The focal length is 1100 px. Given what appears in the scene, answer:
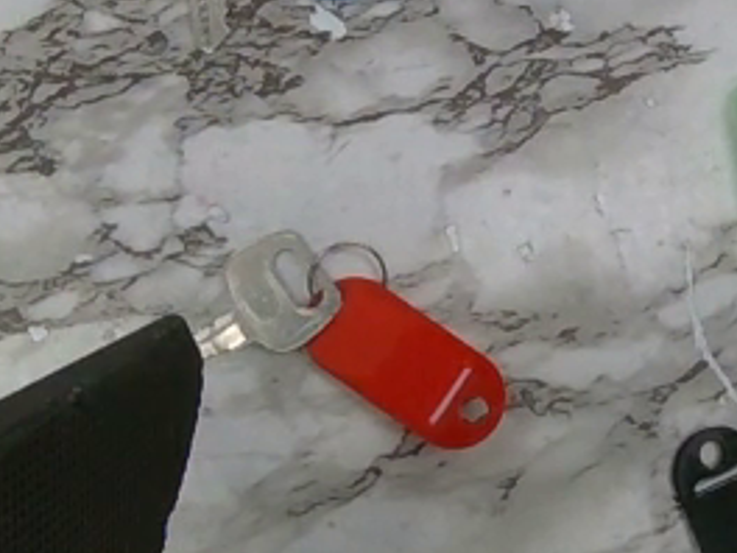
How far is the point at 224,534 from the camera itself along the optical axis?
24.2 centimetres

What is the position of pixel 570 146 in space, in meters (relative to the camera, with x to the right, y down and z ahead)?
(0.048, -0.031, 0.255)

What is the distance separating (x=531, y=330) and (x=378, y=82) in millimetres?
67

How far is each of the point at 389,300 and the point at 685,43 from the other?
97mm

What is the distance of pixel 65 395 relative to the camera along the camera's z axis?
11.7cm

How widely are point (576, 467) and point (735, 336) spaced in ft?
0.164

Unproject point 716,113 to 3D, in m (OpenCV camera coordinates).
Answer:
(0.085, -0.040, 0.259)

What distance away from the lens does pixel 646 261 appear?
0.254 m

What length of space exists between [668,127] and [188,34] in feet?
0.373

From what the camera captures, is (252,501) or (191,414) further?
(252,501)

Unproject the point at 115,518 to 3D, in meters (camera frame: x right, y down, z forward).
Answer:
(-0.027, 0.026, 0.126)

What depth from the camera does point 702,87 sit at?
10.20 inches

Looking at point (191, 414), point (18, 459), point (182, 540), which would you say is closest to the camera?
point (18, 459)

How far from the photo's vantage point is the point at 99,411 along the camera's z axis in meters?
0.121

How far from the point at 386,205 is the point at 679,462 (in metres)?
0.090

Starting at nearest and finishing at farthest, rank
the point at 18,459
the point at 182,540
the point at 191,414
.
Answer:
the point at 18,459
the point at 191,414
the point at 182,540

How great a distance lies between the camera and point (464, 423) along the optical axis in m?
0.239

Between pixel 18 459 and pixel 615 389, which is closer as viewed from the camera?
pixel 18 459

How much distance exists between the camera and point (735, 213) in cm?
25.7

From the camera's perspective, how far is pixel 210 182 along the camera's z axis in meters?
0.248

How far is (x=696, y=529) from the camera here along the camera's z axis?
0.247m

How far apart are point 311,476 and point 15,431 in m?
0.141

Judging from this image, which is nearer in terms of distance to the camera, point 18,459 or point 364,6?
point 18,459
